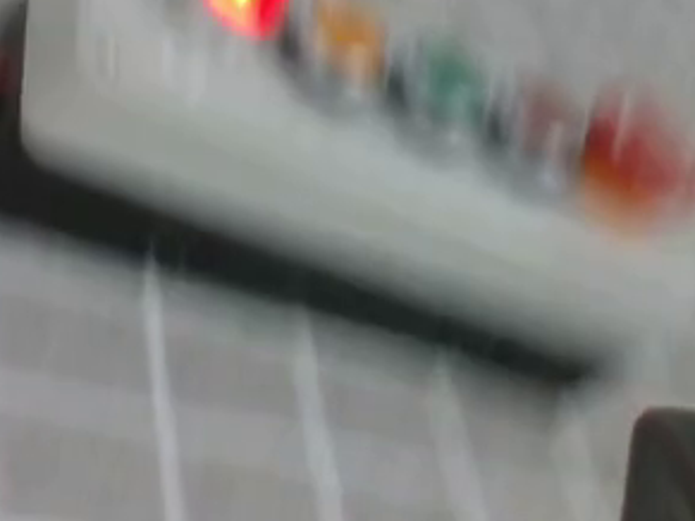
Q1. distance camera point [206, 307]
Measure in centimetres. Roughly is fine. Reply in plain English.
A1. I'd say 38 cm.

Q2. How far apart are point [352, 154] and point [168, 178] in real space, point to point? Measure in centimetres. Roughly is fine. Reply in plain English.
A2. Roughly 5 cm.

Q3. Find the depth of point [187, 225]. Measure in centimetres. Roughly is fine. Reply in plain English.
A3. Estimated at 37 cm.

Q4. What's the camera's distance to point [168, 178]? Measure in centimetres. Roughly is fine. Reply in plain English.
A4. 35 cm.

Q5. Along the viewing direction, how far away is point [497, 106]? Measure in centimetres. Roughly is fine. Reply in plain English.
A5. Estimated at 39 cm.

Q6. Where along the depth axis is point [443, 505], counting from the camera? Measure in centimetres. Roughly is fine. Reply in plain English.
A6. 39 cm or so.

Q7. Quick one: depth of point [540, 228]? Measure in centimetres. Roughly is fine. Reply in plain English.
A7. That's 39 cm.

